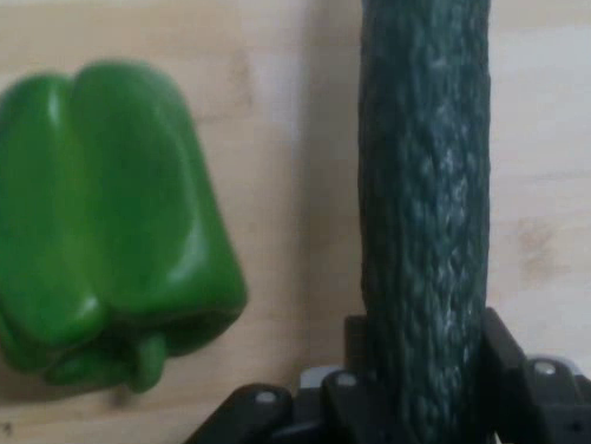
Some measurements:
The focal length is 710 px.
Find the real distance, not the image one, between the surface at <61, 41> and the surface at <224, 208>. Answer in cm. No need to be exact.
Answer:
8 centimetres
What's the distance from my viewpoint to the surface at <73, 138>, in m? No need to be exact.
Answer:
0.18 metres
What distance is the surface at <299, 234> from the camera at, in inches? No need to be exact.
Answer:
10 inches
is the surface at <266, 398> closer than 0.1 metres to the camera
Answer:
no
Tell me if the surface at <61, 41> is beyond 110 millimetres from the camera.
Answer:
yes
